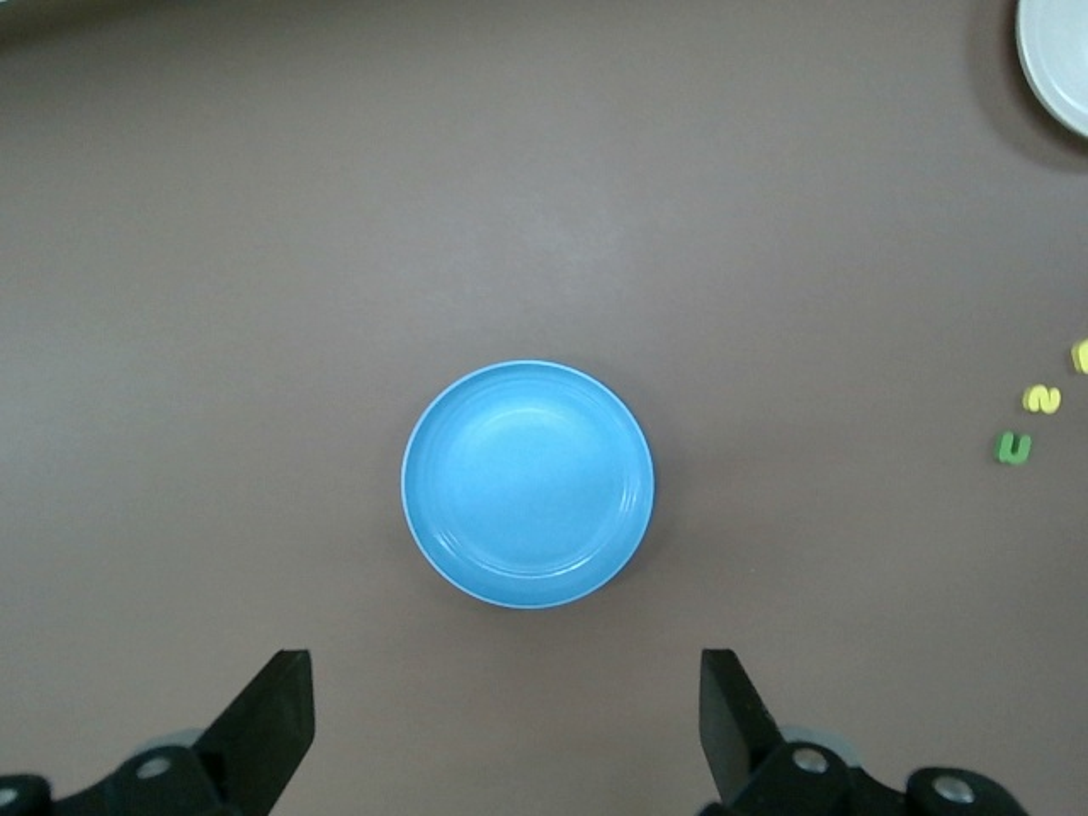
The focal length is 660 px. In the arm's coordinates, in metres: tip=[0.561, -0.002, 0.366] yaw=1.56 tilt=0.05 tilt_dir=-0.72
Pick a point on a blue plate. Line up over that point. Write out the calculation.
Blue plate: pixel (527, 476)
Spot straight below the gripper: (550, 436)
Offset right in the picture: about -0.020 m
Offset up in the picture: about -0.032 m
Picture right, in the arm's axes = (cos(yaw), sin(yaw)) = (cos(1.56), sin(1.56)) = (0.011, 1.000)
Picture up, in the arm's axes = (-sin(yaw), cos(yaw)) = (-1.000, 0.011)
Move = offset right * picture right + offset up * picture up = -0.020 * (0.011, 1.000) + (-0.032) * (-1.000, 0.011) = (0.032, -0.020) m
Target = tip + move = (0.561, -0.002) + (0.032, -0.020) = (0.593, -0.022) m
Length of the move = sqrt(0.032^2 + (-0.020)^2) = 0.038 m
Already lined up (within 0.02 m)? 0.038 >= 0.02, so no
